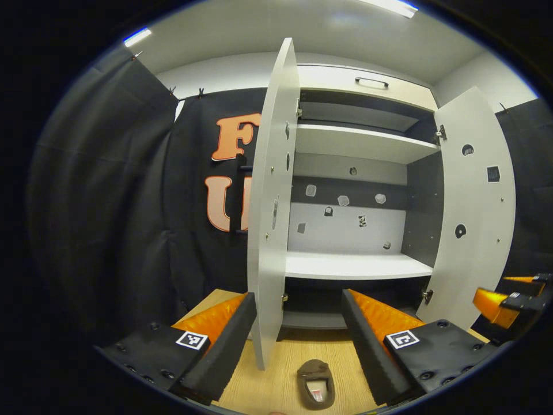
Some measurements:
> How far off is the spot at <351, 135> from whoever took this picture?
50.2 centimetres
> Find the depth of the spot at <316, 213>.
73.7 centimetres
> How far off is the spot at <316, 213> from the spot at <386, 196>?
32.0 centimetres
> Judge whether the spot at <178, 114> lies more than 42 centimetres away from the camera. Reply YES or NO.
YES
